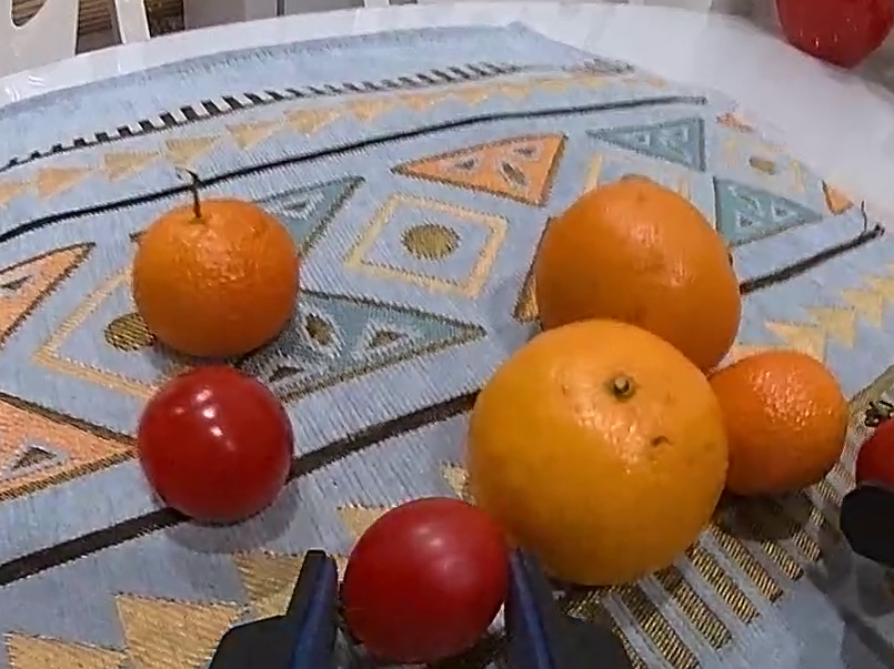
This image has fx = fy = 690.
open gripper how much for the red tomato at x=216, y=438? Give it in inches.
It's about 1.3 in across.

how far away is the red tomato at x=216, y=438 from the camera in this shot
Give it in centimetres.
The camera is 13.3 cm from the red tomato at x=216, y=438.

